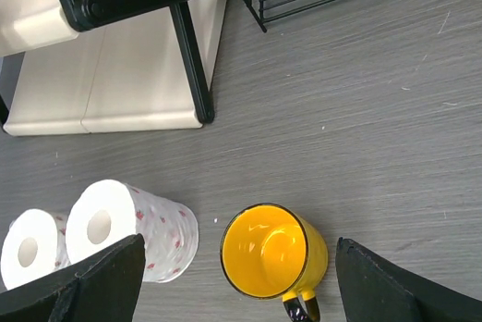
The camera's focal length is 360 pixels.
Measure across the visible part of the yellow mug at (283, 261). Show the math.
True span ≈ 10.4 cm
Opposite edges: (226, 227), (318, 283)
Span in the image = √((318 − 226)² + (283 − 227)²) = 108 px
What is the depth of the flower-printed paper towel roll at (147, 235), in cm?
42.0
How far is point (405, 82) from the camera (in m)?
0.39
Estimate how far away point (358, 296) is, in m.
0.12
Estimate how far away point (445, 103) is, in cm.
36.6
